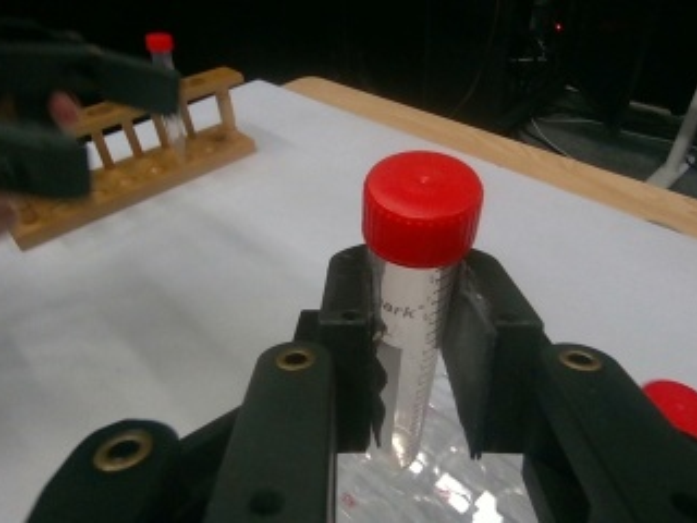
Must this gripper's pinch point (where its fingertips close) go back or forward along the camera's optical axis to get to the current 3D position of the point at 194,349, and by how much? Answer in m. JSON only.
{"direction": "forward", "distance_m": 0.201}

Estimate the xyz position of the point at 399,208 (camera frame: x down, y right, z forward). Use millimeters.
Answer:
(-7, 7, 65)

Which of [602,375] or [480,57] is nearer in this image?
[602,375]

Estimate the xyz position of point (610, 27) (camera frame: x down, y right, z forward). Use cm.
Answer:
(-80.9, 90.7, 159.2)

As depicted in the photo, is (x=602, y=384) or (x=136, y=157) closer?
(x=602, y=384)

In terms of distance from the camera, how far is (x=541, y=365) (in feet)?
0.23

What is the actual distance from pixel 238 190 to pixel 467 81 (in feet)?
4.38

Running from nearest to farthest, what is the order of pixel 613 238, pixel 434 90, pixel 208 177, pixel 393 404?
pixel 393 404 → pixel 613 238 → pixel 208 177 → pixel 434 90

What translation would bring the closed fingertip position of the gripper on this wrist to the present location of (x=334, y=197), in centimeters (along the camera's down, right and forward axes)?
(-6.6, -2.5, 33.2)

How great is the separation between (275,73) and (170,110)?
4.650 ft

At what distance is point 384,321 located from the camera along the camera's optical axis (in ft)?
0.28

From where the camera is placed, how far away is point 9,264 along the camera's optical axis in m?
0.39

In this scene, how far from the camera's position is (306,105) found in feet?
2.00

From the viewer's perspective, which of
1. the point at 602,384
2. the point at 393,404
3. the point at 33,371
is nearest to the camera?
the point at 602,384

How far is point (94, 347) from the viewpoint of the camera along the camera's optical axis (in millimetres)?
320

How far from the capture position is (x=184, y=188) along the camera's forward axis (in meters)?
0.47

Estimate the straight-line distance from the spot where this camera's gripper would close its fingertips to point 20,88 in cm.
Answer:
20.2

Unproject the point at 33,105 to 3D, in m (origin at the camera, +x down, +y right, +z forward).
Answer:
(-0.070, -0.142, 0.216)

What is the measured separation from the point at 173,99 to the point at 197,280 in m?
0.16

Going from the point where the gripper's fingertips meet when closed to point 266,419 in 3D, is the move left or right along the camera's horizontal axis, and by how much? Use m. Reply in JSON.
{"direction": "left", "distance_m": 0.022}

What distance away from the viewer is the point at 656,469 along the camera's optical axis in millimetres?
48

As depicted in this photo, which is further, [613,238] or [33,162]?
[613,238]

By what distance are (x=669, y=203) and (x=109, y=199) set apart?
52.3 cm

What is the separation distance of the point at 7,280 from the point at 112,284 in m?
0.09

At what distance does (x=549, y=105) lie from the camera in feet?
6.53

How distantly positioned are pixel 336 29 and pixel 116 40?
0.72 meters

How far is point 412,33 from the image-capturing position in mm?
1576
